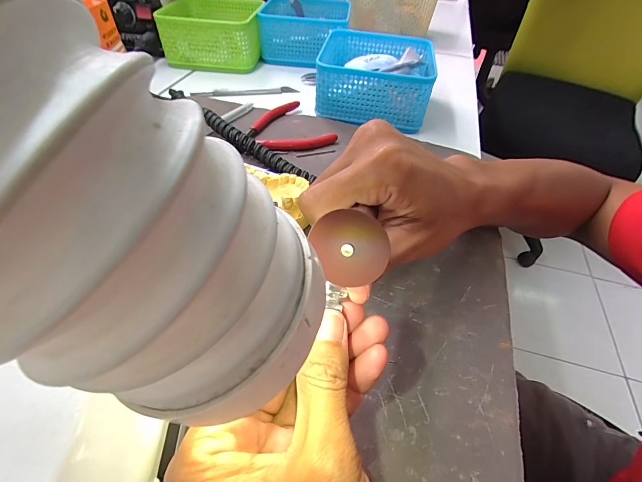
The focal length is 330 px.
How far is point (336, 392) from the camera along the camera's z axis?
119 mm

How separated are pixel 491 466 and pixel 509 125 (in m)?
1.18

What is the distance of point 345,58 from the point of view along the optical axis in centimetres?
45.2

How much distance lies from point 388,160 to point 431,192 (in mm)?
33

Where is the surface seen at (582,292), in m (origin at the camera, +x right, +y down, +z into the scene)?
(0.807, 0.158, 1.018)

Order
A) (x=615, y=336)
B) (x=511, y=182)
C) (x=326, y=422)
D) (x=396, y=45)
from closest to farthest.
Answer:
(x=326, y=422) < (x=511, y=182) < (x=396, y=45) < (x=615, y=336)

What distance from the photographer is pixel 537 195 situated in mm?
266

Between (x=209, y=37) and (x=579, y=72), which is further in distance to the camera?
(x=579, y=72)

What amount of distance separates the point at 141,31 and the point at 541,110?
3.886ft

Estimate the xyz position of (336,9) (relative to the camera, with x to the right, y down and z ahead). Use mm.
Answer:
(25, -376, 541)

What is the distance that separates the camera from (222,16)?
53.6cm

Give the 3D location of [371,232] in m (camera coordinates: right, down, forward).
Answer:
(0.019, -0.003, 0.126)

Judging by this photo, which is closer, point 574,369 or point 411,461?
point 411,461

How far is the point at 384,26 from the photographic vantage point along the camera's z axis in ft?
2.02

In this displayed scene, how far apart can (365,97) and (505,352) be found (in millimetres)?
284

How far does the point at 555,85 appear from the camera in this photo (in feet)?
3.98

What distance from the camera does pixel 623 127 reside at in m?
1.01

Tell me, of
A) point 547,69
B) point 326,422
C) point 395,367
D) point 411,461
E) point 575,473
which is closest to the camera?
point 326,422

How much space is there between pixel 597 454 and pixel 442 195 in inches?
15.21

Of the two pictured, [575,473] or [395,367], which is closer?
[395,367]

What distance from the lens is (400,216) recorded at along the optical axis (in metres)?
0.17

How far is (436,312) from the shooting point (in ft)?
0.73

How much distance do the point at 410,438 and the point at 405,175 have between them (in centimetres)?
13.4
